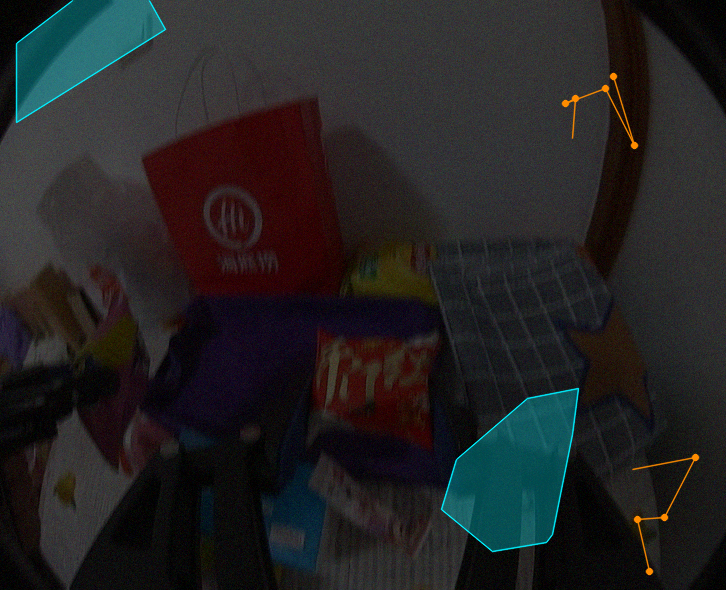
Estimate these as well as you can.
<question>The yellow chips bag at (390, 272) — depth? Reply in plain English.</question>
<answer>It's roughly 37.0 cm from the lens.</answer>
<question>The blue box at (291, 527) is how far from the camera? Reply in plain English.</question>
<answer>Looks like 14.6 cm.</answer>
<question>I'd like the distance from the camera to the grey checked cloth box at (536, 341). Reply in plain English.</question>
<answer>28.6 cm, roughly.</answer>
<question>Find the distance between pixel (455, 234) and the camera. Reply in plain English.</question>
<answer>Approximately 42.5 cm.</answer>
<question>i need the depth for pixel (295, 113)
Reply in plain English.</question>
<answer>The depth is 20.5 cm.</answer>
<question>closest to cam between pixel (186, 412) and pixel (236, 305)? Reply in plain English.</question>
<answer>Going with pixel (186, 412).</answer>
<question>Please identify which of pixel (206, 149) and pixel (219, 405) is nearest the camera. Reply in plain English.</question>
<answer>It's pixel (206, 149).</answer>
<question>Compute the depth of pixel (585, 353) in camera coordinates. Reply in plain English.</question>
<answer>It's about 26.2 cm away.</answer>
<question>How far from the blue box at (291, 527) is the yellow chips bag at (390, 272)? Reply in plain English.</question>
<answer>About 31.1 cm.</answer>
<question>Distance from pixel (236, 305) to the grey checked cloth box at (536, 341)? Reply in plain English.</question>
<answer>About 39.9 cm apart.</answer>
